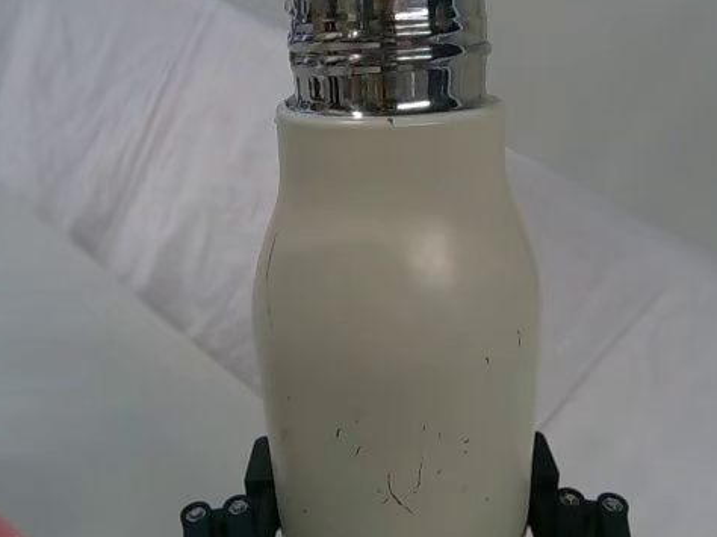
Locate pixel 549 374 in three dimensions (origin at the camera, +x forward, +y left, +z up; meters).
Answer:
(0.507, -0.164, -0.091)

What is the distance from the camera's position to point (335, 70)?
0.362 ft

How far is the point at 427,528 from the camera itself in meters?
0.132

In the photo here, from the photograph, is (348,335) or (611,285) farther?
(611,285)

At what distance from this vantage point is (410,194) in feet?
0.364

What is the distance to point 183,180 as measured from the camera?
26.38 inches

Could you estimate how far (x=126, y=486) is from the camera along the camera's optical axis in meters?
0.401

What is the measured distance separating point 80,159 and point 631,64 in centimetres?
67.1

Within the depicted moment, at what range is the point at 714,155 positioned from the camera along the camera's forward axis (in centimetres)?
65.2

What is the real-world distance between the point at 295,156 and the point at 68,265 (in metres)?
0.585

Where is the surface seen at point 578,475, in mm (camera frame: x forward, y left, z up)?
(503, -188, -177)

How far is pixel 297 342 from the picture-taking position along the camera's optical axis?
0.122 meters

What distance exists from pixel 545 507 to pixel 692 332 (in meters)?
0.378

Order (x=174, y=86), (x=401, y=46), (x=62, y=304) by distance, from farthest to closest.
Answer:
1. (x=174, y=86)
2. (x=62, y=304)
3. (x=401, y=46)

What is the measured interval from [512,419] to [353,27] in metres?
0.088

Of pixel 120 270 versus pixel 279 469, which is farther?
pixel 120 270

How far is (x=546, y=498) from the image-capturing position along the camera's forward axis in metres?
0.151
